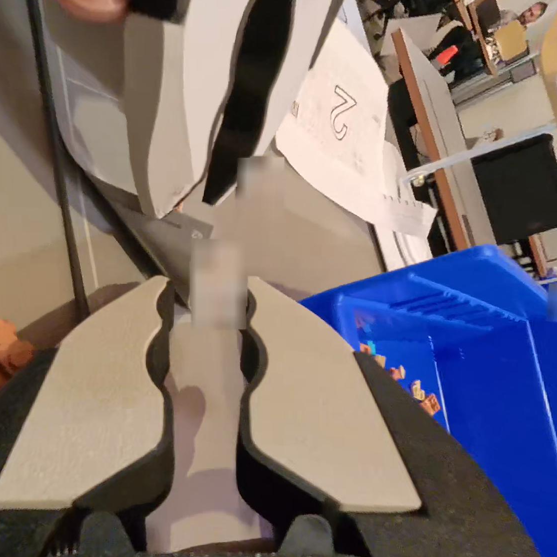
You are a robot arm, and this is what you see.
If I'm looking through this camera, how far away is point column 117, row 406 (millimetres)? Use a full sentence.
Point column 117, row 406 appears at a camera distance of 73 millimetres.
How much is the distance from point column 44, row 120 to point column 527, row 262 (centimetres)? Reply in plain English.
Straight-line distance, point column 44, row 120 to point column 527, row 262: 465.4 centimetres.
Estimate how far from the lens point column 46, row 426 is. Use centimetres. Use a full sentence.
The estimated depth of point column 46, row 426 from the camera is 6.6 centimetres.
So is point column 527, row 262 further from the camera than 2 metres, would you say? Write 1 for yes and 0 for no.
1
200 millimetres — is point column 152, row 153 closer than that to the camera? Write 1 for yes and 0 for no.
1
